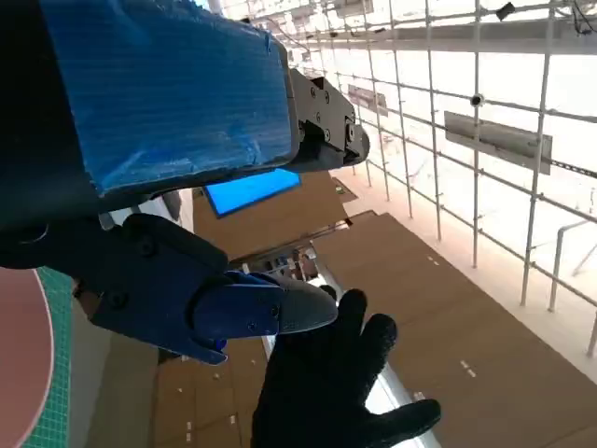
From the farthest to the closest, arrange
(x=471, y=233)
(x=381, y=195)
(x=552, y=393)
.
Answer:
(x=381, y=195)
(x=471, y=233)
(x=552, y=393)

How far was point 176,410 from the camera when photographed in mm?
2167

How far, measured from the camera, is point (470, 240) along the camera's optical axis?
3.30 metres

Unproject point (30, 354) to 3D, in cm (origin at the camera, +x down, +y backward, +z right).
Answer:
(9.8, -27.7, -20.4)

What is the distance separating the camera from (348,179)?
4991mm

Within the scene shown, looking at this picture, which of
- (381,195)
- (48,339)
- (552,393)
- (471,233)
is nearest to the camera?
(48,339)

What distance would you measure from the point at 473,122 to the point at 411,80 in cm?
79.9

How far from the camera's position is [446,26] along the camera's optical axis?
257.2cm

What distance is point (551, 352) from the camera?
6.666ft

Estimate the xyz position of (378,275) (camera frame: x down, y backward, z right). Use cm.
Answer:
(38.9, -287.7, 63.7)

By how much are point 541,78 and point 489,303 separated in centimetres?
141.1

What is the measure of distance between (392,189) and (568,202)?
214.6 cm

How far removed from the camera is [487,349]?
83.57 inches

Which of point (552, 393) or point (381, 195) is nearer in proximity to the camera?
point (552, 393)

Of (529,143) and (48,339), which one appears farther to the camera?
(529,143)

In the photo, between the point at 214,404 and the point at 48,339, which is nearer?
the point at 48,339

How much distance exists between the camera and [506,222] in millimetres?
2847

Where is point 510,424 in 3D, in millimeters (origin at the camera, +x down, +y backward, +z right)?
(965, -1767, 1042)

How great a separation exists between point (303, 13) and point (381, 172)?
6.856 ft

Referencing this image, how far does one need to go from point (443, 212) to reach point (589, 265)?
4.358 ft

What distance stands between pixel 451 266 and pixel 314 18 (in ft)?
11.40

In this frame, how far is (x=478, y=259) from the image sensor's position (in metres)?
3.17

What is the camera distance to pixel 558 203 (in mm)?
2361
